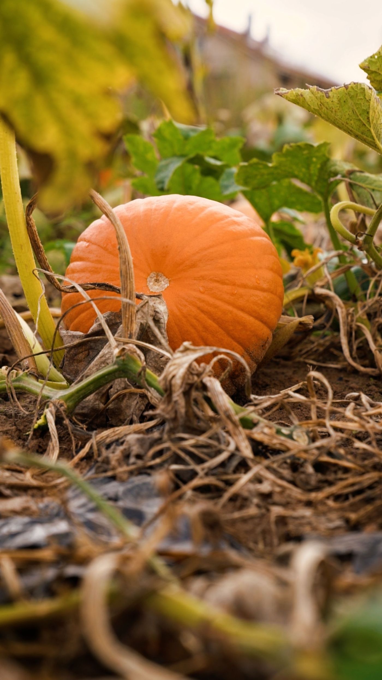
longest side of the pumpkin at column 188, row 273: 27.5 cm
